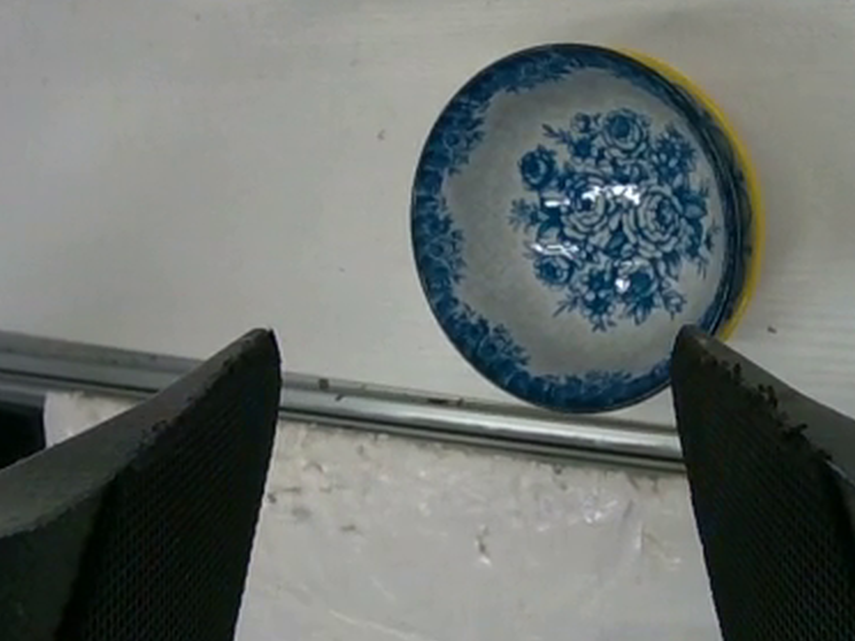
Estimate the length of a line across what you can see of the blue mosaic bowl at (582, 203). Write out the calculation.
Real size ~ 11.8 cm
Edges: (455, 348), (697, 99)
Apparent size = sqrt((697 - 455)**2 + (348 - 99)**2) = 347 px
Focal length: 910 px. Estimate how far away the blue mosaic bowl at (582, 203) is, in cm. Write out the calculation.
Depth = focal length * real size / apparent size = 910 * 11.8 / 347 = 30.9 cm
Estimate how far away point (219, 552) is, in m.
0.112
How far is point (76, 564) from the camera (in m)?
0.074
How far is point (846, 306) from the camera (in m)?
0.317
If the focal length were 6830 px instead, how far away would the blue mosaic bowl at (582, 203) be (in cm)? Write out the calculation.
Depth = focal length * real size / apparent size = 6830 * 11.8 / 347 = 232.3 cm
